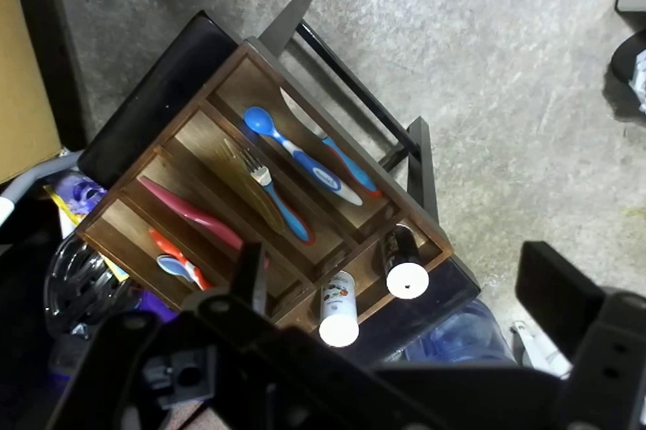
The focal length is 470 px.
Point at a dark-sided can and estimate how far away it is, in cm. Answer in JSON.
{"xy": [402, 263], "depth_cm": 46.8}
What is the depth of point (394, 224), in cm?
50.3
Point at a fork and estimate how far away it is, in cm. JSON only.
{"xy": [288, 213], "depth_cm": 52.4}
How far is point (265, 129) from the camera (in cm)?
48.0
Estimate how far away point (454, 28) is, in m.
1.084
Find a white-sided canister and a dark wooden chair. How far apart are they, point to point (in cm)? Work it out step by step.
White-sided canister: at (338, 308), depth ~ 51.0 cm
Dark wooden chair: at (156, 101), depth ~ 49.8 cm
Gap across the image ~ 29.2 cm
Depth gap = 51.0 - 49.8 = 1.2 cm
Total distance = sqrt(gap across the image**2 + depth gap**2) = sqrt(29.2**2 + 1.2**2) = 29.2 cm
